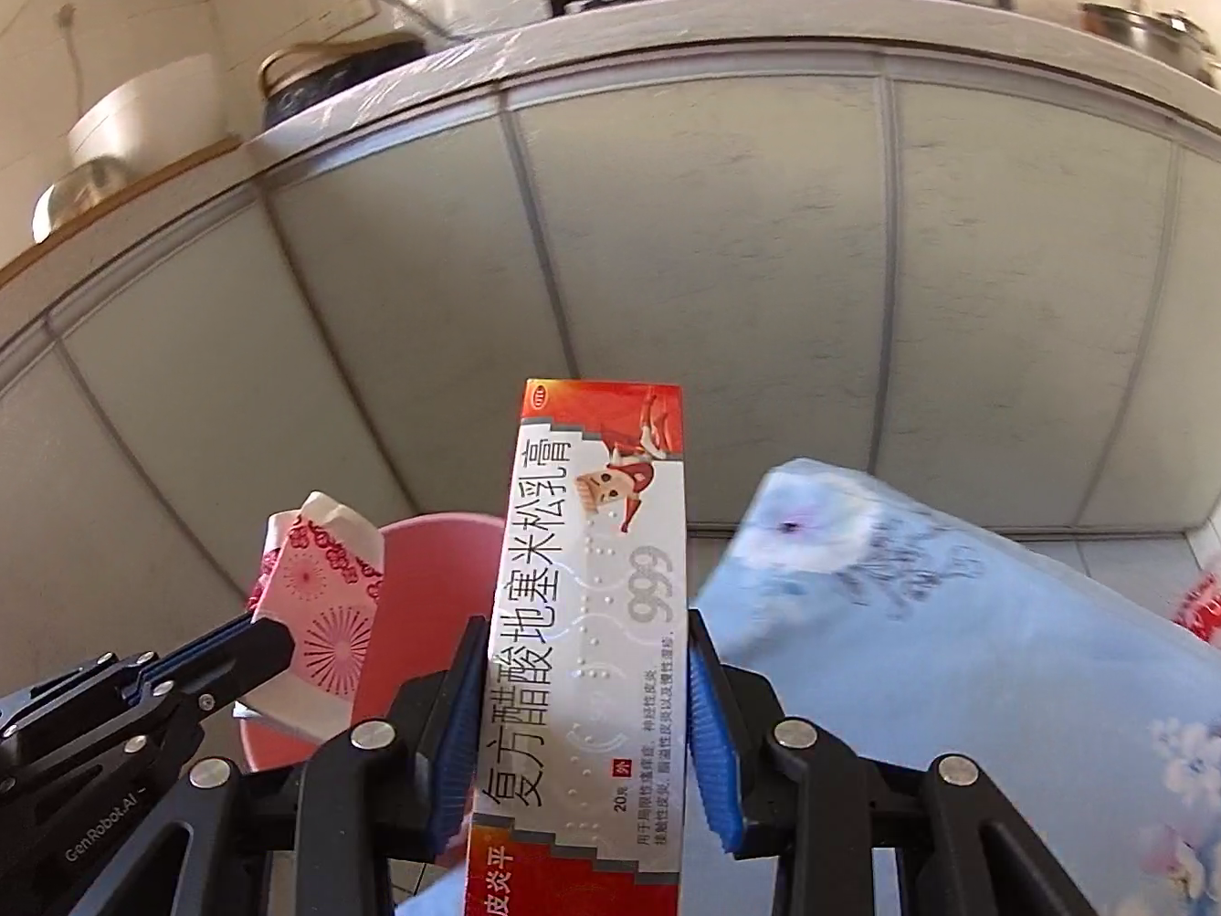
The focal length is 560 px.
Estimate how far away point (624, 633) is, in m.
0.107
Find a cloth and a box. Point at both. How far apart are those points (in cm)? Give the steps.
Cloth: at (898, 625), depth ≈ 24.5 cm
Box: at (583, 724), depth ≈ 9.9 cm
Offset across the image ≈ 16.1 cm
Depth offset = 24.5 - 9.9 = 14.6 cm
Straight-line distance = √(offset across the image² + depth offset²) = √(16.1² + 14.6²) = 21.7 cm
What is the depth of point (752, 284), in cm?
58.0
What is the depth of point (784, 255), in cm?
54.5
